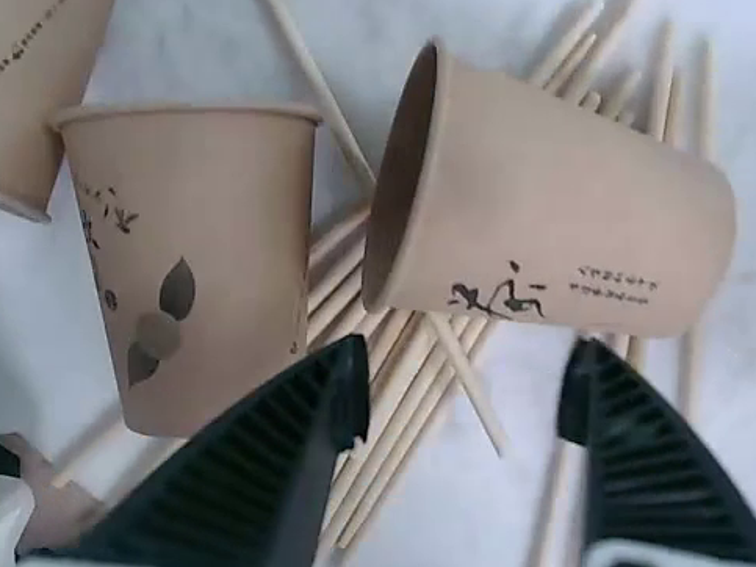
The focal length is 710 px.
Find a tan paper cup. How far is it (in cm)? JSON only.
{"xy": [525, 209], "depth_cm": 15.7}
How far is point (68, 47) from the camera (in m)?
0.194
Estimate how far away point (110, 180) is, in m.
0.173
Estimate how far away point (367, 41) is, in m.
0.243
